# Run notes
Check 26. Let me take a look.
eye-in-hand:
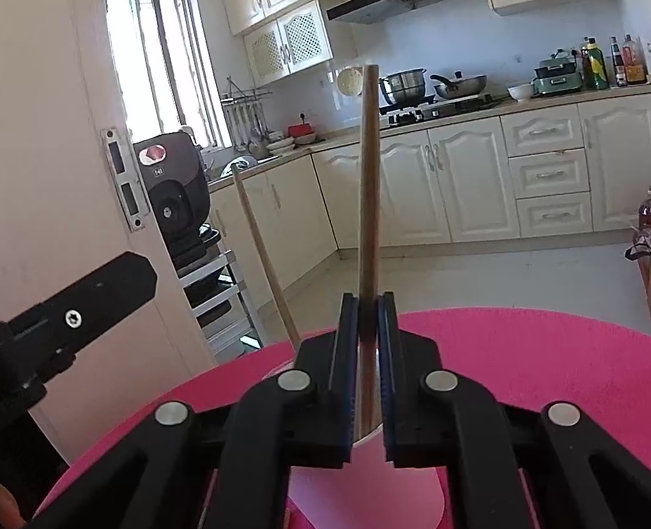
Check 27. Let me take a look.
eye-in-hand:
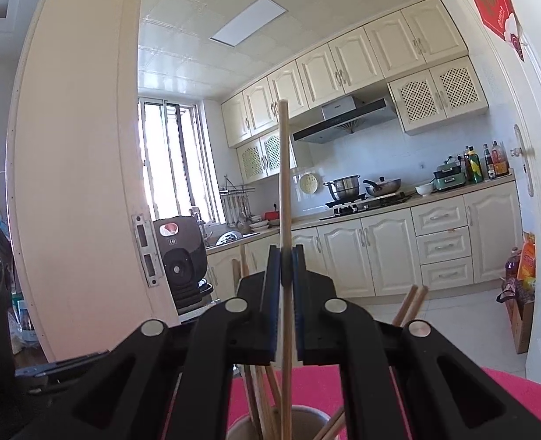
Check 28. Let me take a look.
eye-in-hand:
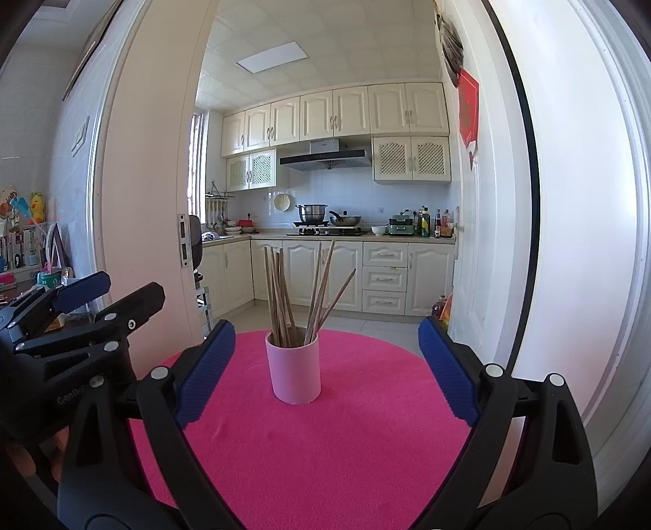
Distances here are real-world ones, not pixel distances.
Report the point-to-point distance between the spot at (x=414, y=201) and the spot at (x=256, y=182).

1.79 m.

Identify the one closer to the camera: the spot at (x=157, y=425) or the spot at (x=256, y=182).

The spot at (x=157, y=425).

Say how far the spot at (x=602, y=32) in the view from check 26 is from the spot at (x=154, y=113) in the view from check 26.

2.81 m.

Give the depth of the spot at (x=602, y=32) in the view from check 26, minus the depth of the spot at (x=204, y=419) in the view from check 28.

1.20 m.

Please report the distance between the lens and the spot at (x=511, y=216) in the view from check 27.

1.25 m.

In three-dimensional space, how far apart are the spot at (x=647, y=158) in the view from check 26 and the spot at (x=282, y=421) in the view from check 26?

1.99 m.

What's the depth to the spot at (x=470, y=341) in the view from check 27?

1.07 m.

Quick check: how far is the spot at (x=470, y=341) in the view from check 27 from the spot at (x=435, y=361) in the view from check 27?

1.59 m.

